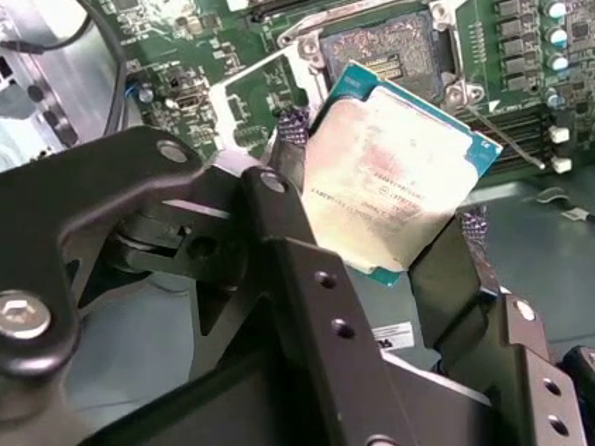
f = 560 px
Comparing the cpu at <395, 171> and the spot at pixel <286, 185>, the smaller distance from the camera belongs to the spot at pixel <286, 185>.
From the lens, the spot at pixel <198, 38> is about 0.306 m away.
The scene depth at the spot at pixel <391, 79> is 0.307 m.
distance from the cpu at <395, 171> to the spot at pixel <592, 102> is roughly 0.227 m
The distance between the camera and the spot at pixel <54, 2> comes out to 0.314 m.
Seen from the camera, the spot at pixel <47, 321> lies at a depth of 0.064 m.
